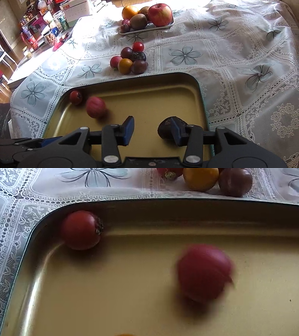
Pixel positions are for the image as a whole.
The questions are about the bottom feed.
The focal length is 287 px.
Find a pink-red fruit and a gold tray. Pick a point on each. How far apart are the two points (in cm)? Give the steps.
Pink-red fruit: pixel (203, 273), depth ≈ 18.7 cm
Gold tray: pixel (298, 219), depth ≈ 22.7 cm
Difference across the image ≈ 11.9 cm
Depth difference = 22.7 − 18.7 = 4.0 cm
Total distance = √(difference across the image² + depth difference²) = √(11.9² + 4.0²) = 12.6 cm
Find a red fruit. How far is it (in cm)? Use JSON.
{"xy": [83, 228], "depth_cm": 22.9}
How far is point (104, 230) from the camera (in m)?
0.248
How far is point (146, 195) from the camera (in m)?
0.280
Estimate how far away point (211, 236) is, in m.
0.244
